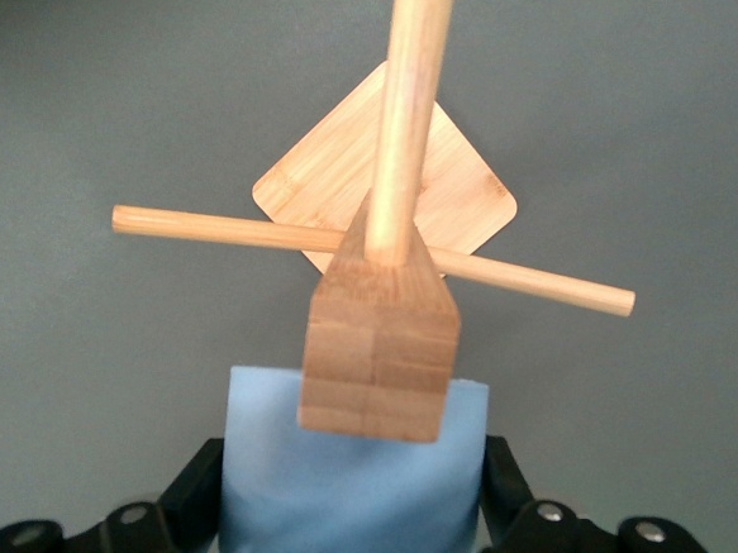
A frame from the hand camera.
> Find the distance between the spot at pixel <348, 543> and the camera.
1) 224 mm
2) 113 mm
2
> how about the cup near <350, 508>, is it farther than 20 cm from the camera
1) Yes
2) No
2
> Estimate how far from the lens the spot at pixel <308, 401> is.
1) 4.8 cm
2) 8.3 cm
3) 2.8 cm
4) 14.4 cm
2
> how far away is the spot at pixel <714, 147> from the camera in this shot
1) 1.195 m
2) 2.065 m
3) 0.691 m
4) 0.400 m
4
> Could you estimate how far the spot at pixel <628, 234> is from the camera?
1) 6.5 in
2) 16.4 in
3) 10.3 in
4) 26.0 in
2
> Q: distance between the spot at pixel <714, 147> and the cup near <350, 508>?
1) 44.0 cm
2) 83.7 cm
1
